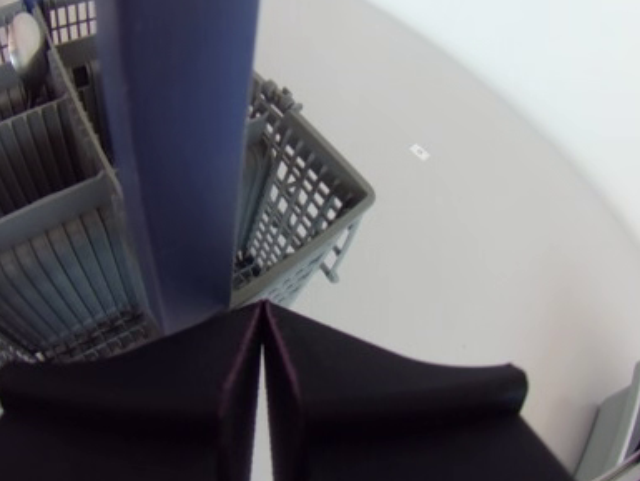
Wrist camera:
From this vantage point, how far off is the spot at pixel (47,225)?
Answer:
10.5 centimeters
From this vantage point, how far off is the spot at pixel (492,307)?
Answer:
27.9 centimeters
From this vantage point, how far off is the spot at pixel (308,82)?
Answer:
36.1 centimeters
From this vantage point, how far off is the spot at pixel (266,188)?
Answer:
16.7 centimeters
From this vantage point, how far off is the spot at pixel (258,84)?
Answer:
14.5 centimeters
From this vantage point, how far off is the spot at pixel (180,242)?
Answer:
6.0 centimeters
